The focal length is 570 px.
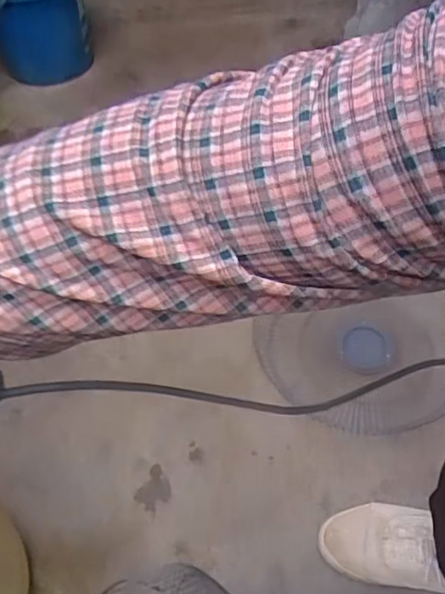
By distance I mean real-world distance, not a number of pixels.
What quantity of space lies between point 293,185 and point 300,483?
640 mm

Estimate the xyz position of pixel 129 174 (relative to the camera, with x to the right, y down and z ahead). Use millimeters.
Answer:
(-34, -46, 215)

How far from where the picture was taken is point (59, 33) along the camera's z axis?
1379 millimetres

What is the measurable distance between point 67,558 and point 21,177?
24.42 inches

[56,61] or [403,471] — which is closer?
[403,471]

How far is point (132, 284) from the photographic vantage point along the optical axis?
0.238 meters

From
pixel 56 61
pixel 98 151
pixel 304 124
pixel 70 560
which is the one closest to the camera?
pixel 304 124

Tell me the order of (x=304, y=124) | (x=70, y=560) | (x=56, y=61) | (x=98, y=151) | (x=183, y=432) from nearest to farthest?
(x=304, y=124), (x=98, y=151), (x=70, y=560), (x=183, y=432), (x=56, y=61)

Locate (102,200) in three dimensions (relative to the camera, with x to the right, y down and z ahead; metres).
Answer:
(-0.045, -0.036, 0.218)

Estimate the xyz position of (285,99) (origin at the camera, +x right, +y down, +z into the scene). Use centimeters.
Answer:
(2.3, -7.0, 20.2)

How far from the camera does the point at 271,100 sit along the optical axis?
0.203 m

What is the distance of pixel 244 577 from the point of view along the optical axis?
686mm

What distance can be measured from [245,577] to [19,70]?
1.336 meters

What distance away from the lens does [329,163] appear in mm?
191

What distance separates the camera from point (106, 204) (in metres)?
0.218

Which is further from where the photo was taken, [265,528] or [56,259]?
[265,528]

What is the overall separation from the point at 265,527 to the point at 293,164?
24.96 inches

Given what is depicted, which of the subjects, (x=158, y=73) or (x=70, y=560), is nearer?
(x=70, y=560)

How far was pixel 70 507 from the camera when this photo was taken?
75.6 cm

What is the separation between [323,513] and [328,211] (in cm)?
62.9

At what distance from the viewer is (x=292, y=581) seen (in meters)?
0.681

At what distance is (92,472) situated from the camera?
801mm

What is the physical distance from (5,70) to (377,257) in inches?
60.36
